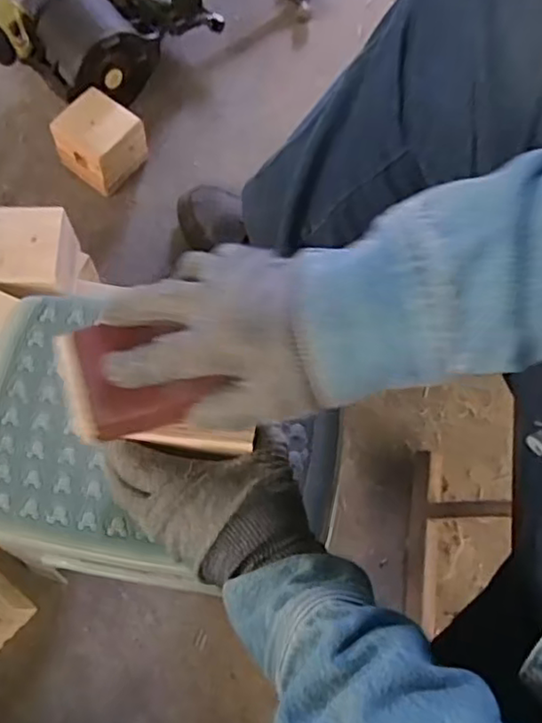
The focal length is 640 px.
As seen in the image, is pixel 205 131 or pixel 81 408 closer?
pixel 81 408

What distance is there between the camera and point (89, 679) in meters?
0.721

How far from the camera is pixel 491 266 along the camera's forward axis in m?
0.344

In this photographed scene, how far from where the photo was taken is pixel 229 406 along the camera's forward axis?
393 mm

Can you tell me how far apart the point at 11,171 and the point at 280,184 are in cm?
45.1

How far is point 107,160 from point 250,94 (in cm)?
25.7

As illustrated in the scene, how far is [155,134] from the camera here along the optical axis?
997mm

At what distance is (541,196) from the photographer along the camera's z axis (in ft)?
1.128

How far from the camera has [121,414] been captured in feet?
1.315

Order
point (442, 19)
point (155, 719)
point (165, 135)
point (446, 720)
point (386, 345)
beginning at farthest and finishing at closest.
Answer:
point (165, 135) → point (155, 719) → point (442, 19) → point (386, 345) → point (446, 720)

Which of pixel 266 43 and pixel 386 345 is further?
pixel 266 43

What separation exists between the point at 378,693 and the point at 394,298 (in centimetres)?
19.9

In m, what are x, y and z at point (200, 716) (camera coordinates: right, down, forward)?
(-0.084, 0.423, 0.718)

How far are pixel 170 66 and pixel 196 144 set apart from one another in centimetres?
12.1

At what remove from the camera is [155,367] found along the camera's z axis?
1.266 feet

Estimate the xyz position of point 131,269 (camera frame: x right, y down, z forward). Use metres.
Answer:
(-0.203, -0.128, 0.936)

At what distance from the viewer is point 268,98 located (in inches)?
41.22

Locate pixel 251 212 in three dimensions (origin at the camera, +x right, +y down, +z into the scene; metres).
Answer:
(-0.027, -0.179, 0.821)

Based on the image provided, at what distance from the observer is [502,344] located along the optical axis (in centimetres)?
35.6

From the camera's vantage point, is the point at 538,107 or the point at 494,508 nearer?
the point at 538,107

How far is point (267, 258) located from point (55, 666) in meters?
0.595

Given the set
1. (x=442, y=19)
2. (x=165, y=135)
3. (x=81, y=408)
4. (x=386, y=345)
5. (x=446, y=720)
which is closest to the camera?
(x=446, y=720)

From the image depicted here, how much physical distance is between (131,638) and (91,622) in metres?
0.053
